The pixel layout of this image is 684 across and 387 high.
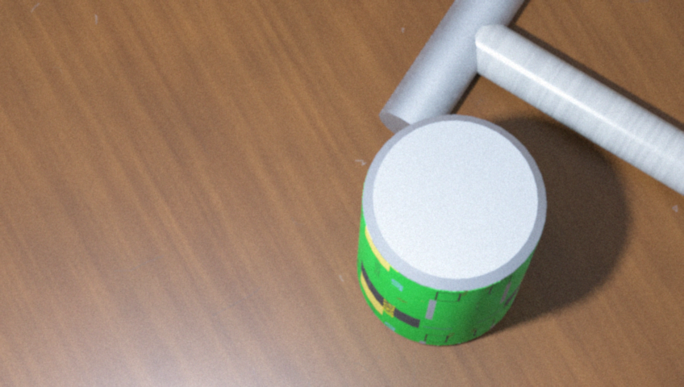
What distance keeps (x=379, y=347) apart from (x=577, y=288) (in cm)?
9.4

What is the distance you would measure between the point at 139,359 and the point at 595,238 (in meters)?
0.213

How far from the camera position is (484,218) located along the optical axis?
794 mm

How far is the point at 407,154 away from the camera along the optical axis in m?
0.801

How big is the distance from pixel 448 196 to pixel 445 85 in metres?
0.116

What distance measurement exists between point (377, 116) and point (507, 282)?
0.477 feet

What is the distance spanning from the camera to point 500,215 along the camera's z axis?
0.794 meters

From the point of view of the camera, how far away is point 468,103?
3.033 ft

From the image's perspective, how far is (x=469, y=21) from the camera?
90.8cm

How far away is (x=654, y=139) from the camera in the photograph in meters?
0.894

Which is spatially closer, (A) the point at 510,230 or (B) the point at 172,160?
(A) the point at 510,230

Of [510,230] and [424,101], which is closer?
[510,230]

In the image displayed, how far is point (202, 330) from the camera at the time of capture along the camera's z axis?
2.925 ft

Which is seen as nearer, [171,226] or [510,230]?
[510,230]

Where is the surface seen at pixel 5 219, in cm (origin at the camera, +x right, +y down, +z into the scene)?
(-15.3, 1.2, 90.5)

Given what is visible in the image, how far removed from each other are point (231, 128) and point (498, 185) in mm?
168

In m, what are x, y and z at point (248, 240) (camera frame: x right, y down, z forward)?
(-0.043, 0.021, 0.904)

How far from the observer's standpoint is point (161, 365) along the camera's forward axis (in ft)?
2.909

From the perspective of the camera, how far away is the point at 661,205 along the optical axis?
0.912 metres

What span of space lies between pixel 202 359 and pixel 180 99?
0.123 meters

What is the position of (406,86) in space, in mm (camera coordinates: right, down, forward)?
(29, -48, 901)
